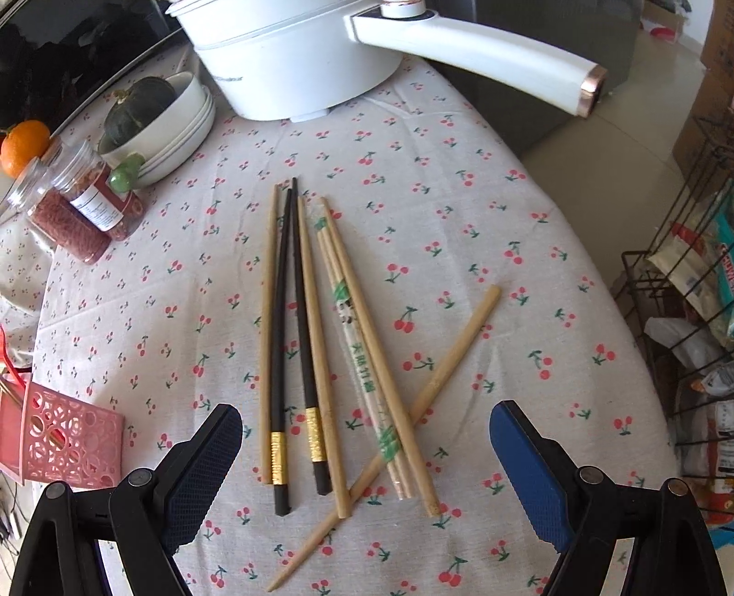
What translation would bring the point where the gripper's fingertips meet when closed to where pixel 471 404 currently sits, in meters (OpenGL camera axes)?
(0.056, -0.018, -0.051)

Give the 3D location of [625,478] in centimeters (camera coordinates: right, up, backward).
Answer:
(14.5, -9.7, -13.3)

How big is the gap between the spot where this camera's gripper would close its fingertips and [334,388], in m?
0.076

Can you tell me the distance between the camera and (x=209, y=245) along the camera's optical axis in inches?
10.75

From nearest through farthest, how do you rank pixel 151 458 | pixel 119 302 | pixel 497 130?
pixel 151 458
pixel 119 302
pixel 497 130

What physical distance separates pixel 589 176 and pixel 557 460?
30.52 inches

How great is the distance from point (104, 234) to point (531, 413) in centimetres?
45.0

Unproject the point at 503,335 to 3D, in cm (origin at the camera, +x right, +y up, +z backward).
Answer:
(8.0, -1.6, -19.2)

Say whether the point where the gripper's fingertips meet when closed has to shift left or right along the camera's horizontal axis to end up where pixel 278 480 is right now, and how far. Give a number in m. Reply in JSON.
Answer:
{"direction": "left", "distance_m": 0.055}

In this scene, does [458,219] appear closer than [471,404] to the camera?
No

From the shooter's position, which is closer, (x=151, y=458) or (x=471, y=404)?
(x=471, y=404)

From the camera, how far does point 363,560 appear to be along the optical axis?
153 millimetres

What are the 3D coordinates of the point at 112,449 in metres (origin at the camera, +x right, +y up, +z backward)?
(-0.208, -0.114, -0.197)

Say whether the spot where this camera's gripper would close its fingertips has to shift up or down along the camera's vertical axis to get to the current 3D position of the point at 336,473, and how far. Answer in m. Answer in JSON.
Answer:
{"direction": "down", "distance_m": 0.054}

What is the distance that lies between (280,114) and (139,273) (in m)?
0.218

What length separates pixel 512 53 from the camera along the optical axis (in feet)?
0.522

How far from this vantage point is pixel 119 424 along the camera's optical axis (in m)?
0.214

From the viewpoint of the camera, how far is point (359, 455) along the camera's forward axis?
181 millimetres

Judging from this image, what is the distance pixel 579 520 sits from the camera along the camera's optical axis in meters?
0.055

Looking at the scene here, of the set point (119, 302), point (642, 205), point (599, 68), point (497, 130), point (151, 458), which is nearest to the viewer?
point (599, 68)

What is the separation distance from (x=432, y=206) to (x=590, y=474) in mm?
213

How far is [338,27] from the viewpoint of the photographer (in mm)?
221

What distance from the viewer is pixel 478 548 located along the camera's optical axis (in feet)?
0.465

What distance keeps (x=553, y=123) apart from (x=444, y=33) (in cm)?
60.8

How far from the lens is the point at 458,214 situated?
235mm

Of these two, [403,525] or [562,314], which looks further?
[562,314]

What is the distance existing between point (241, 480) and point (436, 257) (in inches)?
7.73
